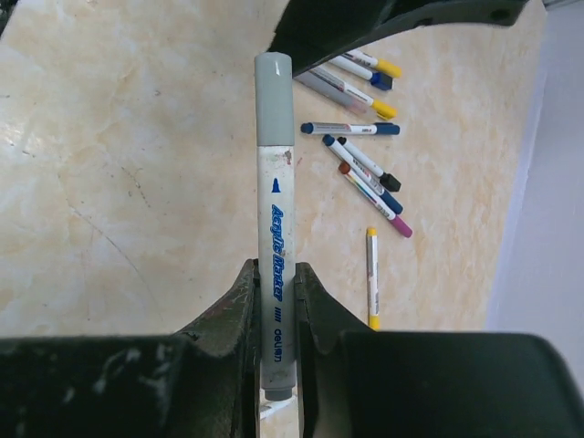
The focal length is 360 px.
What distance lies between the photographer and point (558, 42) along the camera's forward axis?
0.702 meters

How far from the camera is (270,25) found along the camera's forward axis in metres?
0.308

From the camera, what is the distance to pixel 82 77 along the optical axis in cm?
22.3

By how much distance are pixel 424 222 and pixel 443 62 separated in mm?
219

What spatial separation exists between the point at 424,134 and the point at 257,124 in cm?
39.8

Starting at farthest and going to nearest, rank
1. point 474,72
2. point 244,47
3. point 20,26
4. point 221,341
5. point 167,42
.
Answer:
point 474,72 > point 244,47 > point 167,42 > point 20,26 > point 221,341

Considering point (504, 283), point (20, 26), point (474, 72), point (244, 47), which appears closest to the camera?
point (20, 26)

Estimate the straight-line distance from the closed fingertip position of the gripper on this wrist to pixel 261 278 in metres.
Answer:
0.027

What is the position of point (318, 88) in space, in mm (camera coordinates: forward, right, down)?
(336, 25, -126)

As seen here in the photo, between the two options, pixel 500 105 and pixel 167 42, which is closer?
pixel 167 42

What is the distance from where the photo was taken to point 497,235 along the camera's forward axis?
0.624 meters

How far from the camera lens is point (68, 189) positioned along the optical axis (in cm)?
22.2

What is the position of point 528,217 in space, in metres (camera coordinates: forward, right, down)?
(0.644, 0.431, -0.008)

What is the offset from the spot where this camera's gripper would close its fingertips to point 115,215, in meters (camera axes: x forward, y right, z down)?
(0.091, -0.115, -0.024)

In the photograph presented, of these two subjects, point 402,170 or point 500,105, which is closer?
point 402,170

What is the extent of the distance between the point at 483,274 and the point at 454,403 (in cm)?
64.8

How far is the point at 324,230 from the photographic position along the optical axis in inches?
14.23

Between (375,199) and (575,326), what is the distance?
0.421 metres

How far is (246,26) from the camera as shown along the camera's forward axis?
0.961 feet

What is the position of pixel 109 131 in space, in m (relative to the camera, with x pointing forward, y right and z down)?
(0.235, -0.120, -0.060)

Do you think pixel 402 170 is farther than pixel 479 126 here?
No

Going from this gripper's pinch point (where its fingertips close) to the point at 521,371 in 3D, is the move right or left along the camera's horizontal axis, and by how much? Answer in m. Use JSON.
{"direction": "right", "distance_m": 0.025}

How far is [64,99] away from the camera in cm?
21.8

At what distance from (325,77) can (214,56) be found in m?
0.110

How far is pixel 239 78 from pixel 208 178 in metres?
0.087

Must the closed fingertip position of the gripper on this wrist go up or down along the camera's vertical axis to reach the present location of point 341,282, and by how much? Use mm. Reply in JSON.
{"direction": "down", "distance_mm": 44}

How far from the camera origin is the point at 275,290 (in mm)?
122
